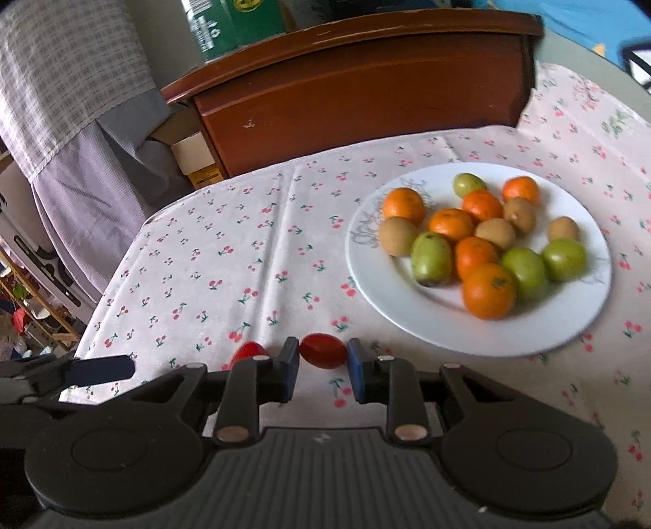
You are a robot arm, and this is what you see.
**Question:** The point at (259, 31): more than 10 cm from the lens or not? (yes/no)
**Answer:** Yes.

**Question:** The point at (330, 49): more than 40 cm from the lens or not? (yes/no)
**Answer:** No.

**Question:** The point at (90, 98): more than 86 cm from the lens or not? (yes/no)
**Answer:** No.

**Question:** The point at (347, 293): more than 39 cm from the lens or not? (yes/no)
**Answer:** No.

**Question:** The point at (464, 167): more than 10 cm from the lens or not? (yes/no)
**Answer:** Yes.

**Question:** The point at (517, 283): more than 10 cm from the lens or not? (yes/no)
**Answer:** Yes.

